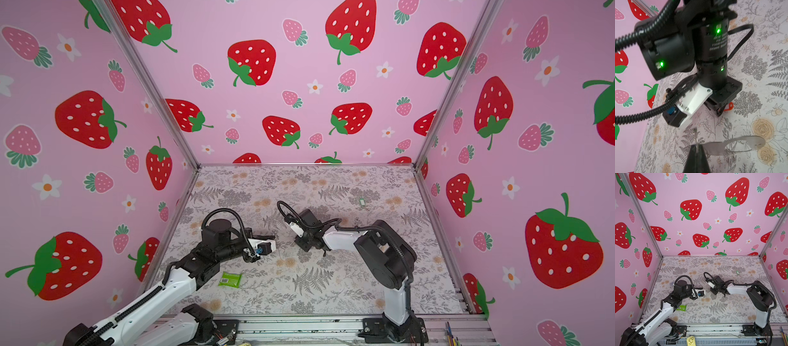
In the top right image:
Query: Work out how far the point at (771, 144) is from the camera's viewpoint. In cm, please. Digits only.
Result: 19.3
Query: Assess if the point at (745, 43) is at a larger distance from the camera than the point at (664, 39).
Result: yes
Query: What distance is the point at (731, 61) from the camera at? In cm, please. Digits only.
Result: 32.8
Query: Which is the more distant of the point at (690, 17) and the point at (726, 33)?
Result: point at (726, 33)
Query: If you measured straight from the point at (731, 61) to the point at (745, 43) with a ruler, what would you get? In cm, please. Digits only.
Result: 6.2
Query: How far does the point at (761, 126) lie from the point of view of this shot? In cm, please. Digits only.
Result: 21.4
